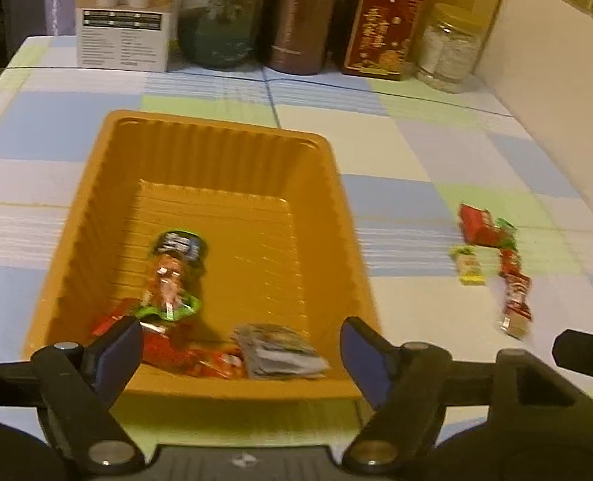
1. Estimate the real-world distance between pixel 581,270 and the silvery packet at pixel 278,351. I need it in inches. A rough figure will do. Answer in JSON.
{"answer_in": 17}
2. If I'm looking through this camera, how far away is pixel 552,48? I need it in inches. A rough figure will do. Answer in JSON.
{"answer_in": 25}
3. please estimate depth for pixel 581,270
I need it in inches. A rough figure will do. Answer in JSON.
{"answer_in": 19}
4. What margin of depth does pixel 578,262 have over pixel 266,429? I need it in inches. A rough figure will do. Answer in JSON.
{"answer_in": 8}
5. Ranking pixel 57,297 and pixel 254,264 by distance from the camera, which comes out farther? Answer in JSON.
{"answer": "pixel 254,264"}
6. Say how far pixel 254,264 is from pixel 57,297. I need it in inches. A rough figure will do. Answer in JSON.
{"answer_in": 7}
